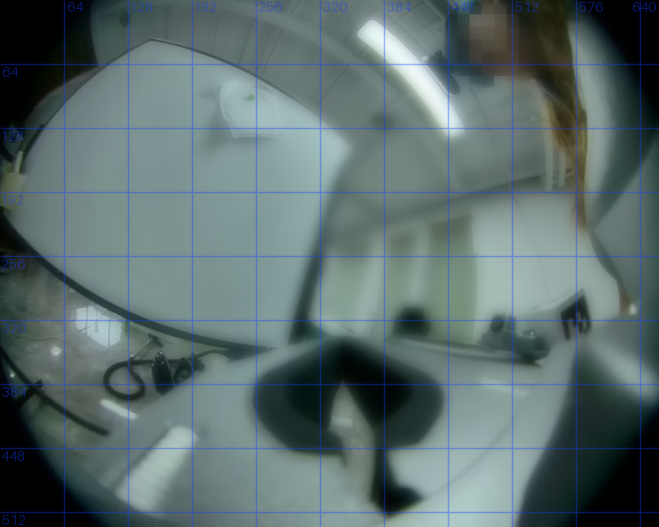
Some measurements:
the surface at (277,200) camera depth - 0.401 metres
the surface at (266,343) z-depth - 0.364 metres
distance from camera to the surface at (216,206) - 0.303 metres
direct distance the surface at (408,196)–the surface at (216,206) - 2.555 metres
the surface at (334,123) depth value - 1.369 metres
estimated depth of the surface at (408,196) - 2.206 metres
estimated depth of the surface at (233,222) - 0.329 metres
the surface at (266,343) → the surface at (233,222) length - 0.319 metres
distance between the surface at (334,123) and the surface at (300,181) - 1.578 metres
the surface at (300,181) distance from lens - 0.447 metres
